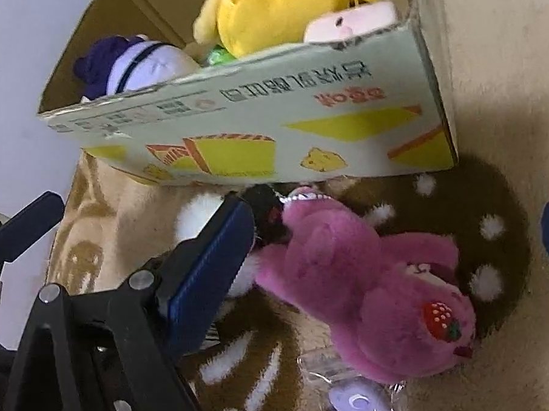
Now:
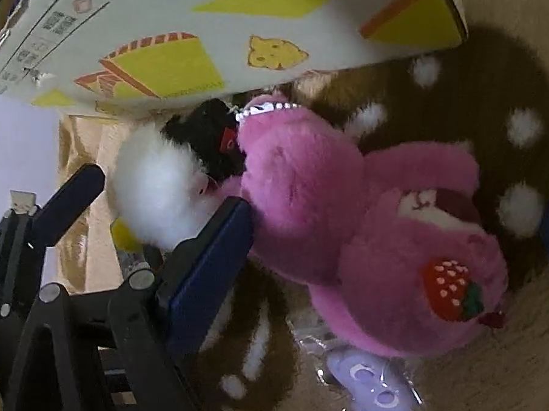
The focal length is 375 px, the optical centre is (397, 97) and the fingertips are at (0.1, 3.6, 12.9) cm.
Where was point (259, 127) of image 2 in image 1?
[305, 209]
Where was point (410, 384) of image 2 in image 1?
out of view
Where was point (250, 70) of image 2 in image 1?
[300, 168]
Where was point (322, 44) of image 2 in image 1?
[359, 159]
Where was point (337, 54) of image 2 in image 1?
[367, 167]
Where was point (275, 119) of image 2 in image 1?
[318, 205]
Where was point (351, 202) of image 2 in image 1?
[374, 264]
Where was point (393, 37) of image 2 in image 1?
[409, 160]
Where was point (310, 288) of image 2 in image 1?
[330, 328]
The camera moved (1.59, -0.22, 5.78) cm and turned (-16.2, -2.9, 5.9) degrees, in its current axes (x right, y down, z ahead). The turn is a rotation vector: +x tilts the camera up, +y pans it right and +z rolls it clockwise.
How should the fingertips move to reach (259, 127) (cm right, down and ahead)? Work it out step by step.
Same point in image 1: (305, 209)
Lens distortion: small
Without the rotation = (305, 209) rotated by (16.2, 2.9, -5.9) degrees = (335, 107)
Parallax in x = 335 - 259 = 76 px
Pixels from centre = 335 - 397 = -62 px
Depth = (focal length * move right - pixels from centre * move ahead) / parallax = (375 * 1.59 - (-62) * 5.78) / 76 = (596.25 - (-358.36)) / 76 = 954.61 / 76 = 12.6 cm
Right of the camera: about -4.9 cm
Down from the camera: about 1.1 cm
From the fingertips = (right, down, depth) - fingertips = (-4.9, 1.1, 12.6) - (0.1, 3.6, 12.9) = (-5.0, -2.5, -0.3) cm
Between the fingers? no
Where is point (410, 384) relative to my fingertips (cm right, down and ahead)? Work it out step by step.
Same point in image 1: out of view, so can't triangulate
Depth: about 11.6 cm
Right of the camera: about 0.5 cm
Down from the camera: about 11.4 cm
From the fingertips = (right, down, depth) - fingertips = (0.5, 11.4, 11.6) - (0.1, 3.6, 12.9) = (0.4, 7.8, -1.3) cm
Between the fingers? no
